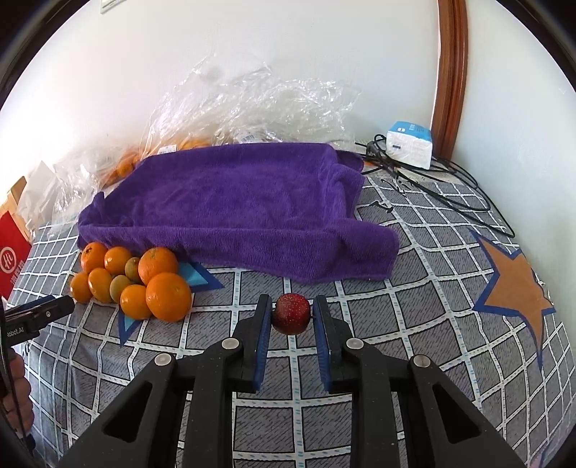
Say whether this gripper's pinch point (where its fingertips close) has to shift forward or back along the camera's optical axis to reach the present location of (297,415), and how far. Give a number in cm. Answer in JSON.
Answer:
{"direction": "back", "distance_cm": 1.9}

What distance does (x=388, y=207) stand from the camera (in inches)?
9.50

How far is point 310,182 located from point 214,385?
271mm

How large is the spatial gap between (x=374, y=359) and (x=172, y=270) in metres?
0.18

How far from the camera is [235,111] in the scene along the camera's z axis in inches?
14.72

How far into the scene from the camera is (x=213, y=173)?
322mm

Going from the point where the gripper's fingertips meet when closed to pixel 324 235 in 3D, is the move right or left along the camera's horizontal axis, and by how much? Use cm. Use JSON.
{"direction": "right", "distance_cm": 2.4}

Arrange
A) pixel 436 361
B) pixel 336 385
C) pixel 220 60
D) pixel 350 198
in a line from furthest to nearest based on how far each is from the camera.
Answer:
1. pixel 220 60
2. pixel 350 198
3. pixel 436 361
4. pixel 336 385

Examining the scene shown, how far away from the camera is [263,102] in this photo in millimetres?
358

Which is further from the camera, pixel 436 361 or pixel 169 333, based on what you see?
pixel 169 333

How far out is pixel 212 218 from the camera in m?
0.24

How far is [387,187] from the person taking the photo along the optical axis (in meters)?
0.28

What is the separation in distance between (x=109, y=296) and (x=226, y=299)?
127 mm

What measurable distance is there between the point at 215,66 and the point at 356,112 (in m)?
0.33

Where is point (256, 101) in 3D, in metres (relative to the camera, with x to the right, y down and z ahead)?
(-0.069, -0.279, 0.361)

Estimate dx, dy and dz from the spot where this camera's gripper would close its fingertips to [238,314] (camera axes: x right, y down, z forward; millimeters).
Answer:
(-43, 17, 36)

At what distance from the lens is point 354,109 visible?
16.63 inches

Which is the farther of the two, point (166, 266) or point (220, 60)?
point (220, 60)

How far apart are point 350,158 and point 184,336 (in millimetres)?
315

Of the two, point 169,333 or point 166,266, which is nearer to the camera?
point 169,333

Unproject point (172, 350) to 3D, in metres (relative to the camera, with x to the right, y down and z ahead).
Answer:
(-0.093, 0.081, 0.139)

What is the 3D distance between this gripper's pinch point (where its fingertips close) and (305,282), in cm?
5.4

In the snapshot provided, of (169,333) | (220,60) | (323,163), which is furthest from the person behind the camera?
(220,60)

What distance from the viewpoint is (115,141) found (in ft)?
1.31

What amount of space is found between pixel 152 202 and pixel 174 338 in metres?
0.22

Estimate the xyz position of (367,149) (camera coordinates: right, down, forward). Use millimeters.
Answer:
(147, -188, 388)

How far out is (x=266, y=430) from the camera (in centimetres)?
10.1
